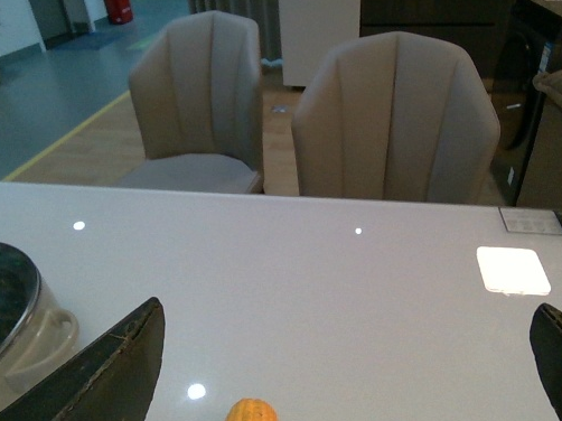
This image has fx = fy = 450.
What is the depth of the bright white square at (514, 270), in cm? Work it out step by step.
Actual size: about 9.3 cm
Edge pixels: (481, 269), (544, 272)
Apparent size = sqrt((544 - 481)^2 + (272 - 269)^2) = 63 px
Depth = focal length * actual size / apparent size = 450 * 9.3 / 63 = 66.4 cm
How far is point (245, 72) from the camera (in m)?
1.234
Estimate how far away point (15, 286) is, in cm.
45.8
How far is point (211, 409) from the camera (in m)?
0.455
